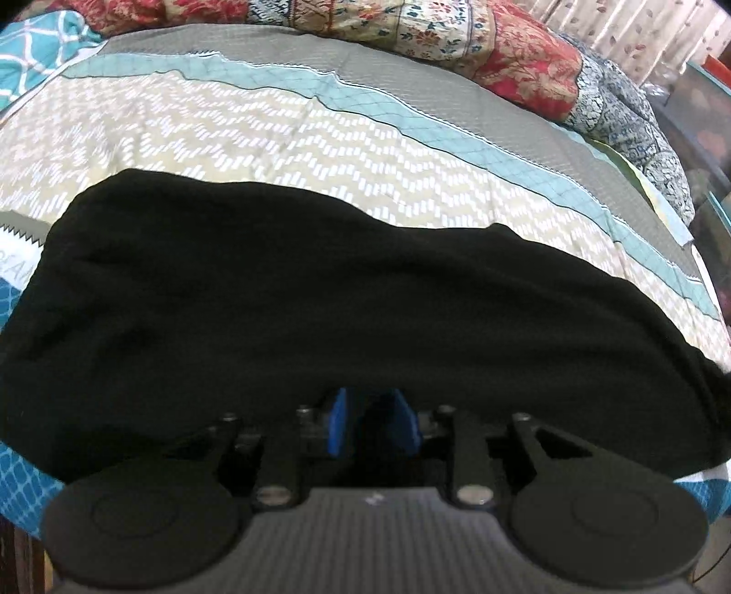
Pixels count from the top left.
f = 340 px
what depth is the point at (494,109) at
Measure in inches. The point at (494,109) sits 19.2 in from the camera.
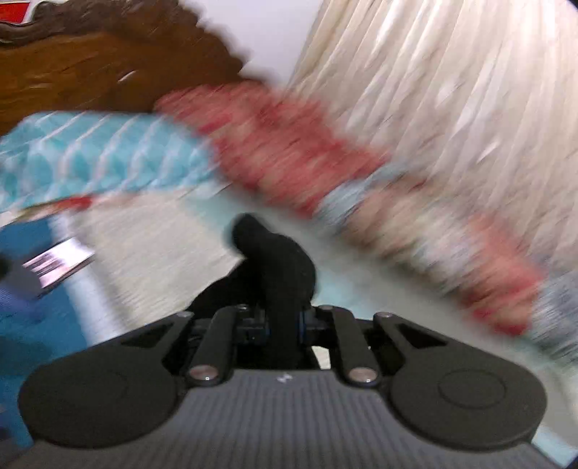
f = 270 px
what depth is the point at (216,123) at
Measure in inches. The point at (216,123) sits 37.4 in from the camera.
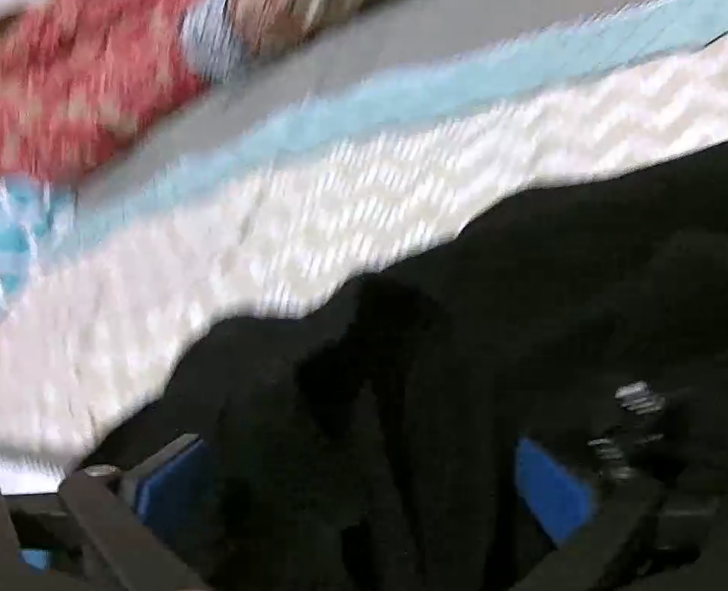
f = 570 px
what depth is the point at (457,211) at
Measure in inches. The point at (457,211) sits 12.0 in from the camera.
